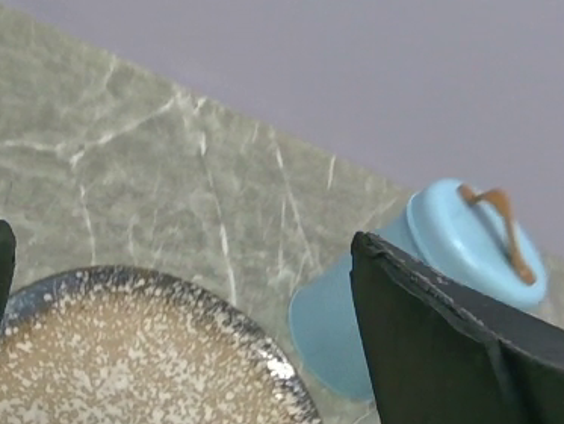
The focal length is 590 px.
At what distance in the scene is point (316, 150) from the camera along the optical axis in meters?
0.70

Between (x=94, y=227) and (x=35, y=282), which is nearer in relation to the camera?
(x=35, y=282)

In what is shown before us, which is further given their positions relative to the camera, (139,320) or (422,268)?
(139,320)

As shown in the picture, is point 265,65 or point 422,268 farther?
point 265,65

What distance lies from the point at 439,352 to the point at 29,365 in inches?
11.82

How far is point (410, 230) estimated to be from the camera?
42.9 centimetres

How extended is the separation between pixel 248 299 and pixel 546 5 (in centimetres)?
40.8

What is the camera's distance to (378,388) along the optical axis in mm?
132

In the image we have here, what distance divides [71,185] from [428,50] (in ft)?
1.28

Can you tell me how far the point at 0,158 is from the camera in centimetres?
41.3

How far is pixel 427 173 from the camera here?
0.77 m

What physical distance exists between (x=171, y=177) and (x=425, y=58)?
0.30 metres

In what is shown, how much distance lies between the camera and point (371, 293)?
0.450ft

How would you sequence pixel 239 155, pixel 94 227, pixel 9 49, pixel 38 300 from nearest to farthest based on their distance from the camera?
pixel 38 300 < pixel 94 227 < pixel 9 49 < pixel 239 155

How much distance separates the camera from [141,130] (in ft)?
1.73

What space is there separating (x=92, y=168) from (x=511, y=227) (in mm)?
313

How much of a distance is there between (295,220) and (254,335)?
0.17 meters

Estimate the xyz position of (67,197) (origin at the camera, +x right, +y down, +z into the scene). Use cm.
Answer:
(-16.2, -1.1, 43.2)

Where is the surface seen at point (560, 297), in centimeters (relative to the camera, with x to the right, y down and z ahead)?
(37.3, 11.4, 86.2)

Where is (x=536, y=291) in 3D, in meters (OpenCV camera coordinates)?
(0.165, 0.051, 0.417)

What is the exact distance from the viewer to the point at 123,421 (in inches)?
13.99

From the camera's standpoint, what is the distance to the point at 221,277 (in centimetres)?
48.6

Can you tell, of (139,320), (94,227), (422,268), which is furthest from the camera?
(94,227)
